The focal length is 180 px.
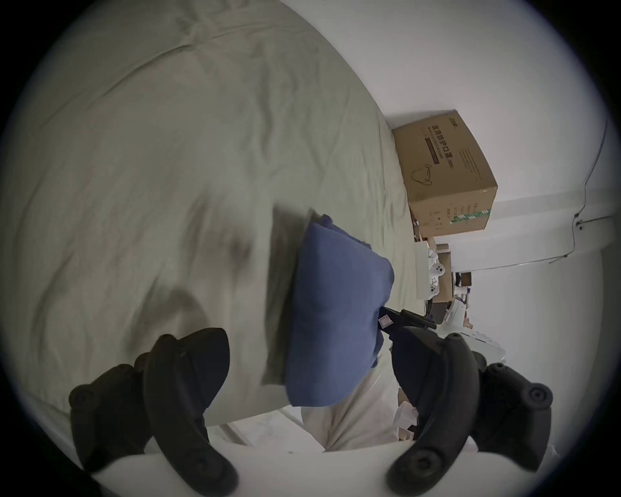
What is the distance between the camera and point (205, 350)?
6.7cm

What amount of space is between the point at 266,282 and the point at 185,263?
0.068m

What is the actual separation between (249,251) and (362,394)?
0.397m

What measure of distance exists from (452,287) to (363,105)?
1.894 meters

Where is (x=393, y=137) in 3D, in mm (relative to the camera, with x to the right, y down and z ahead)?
(520, -702, 945)

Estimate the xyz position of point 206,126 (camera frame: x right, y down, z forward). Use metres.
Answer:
(-0.086, -0.102, 0.114)

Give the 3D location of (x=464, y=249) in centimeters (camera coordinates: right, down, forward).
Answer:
(235.3, -0.1, 217.8)

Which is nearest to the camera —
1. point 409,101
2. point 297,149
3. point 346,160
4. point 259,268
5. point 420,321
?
point 259,268

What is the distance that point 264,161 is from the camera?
161mm

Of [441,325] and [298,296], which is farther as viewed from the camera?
[441,325]

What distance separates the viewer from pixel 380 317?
267mm

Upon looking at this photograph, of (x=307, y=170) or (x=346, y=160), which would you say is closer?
(x=307, y=170)

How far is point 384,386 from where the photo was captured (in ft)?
1.170

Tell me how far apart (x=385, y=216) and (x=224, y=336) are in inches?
16.99

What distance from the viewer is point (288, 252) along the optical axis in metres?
0.175

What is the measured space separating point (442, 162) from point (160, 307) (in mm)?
1131

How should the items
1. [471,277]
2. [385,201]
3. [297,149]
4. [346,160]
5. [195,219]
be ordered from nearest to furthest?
[195,219], [297,149], [346,160], [385,201], [471,277]

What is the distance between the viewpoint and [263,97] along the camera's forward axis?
165 millimetres

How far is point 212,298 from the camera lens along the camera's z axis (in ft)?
0.368

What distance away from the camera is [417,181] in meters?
0.817

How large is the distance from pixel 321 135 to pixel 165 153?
0.227 metres

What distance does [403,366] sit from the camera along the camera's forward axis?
7.7 centimetres

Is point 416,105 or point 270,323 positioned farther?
point 416,105
